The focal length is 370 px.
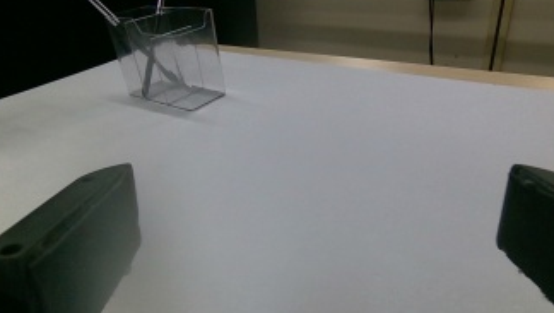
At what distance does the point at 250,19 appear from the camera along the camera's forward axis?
4.756 feet

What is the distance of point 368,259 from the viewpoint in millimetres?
209

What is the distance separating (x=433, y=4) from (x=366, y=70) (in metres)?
1.110

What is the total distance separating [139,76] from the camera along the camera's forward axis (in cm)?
44.6

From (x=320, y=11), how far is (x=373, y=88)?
1321 mm

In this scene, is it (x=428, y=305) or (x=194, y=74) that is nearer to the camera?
(x=428, y=305)

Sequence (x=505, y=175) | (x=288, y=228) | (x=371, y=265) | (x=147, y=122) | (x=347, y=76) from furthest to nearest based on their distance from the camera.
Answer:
(x=347, y=76) → (x=147, y=122) → (x=505, y=175) → (x=288, y=228) → (x=371, y=265)

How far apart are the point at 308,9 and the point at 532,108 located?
1.440 m

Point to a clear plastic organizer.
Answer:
(170, 53)

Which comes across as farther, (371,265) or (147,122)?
(147,122)

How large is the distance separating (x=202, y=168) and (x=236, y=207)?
0.066 m

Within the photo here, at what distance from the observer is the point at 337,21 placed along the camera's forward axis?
5.232 feet

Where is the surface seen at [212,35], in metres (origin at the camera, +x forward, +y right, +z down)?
(0.411, -0.071, -0.135)

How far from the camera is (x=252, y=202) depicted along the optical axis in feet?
0.872

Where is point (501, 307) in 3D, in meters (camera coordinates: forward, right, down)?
(0.174, 0.107, 0.071)

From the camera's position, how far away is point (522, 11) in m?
1.247

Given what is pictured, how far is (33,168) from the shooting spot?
34.5 centimetres

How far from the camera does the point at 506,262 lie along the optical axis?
0.639ft
